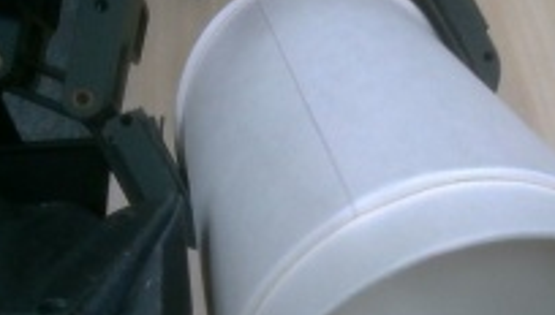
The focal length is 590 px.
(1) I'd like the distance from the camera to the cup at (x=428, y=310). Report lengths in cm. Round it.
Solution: Around 7cm.
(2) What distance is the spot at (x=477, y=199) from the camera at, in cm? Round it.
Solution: Around 6cm.
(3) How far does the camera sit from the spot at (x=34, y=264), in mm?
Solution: Around 332mm.
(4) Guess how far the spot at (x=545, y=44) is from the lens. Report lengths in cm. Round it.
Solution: Around 28cm.
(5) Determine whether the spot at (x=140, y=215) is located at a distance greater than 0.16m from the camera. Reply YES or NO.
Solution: NO.
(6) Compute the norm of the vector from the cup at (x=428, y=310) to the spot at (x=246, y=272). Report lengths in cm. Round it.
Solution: Around 2cm.
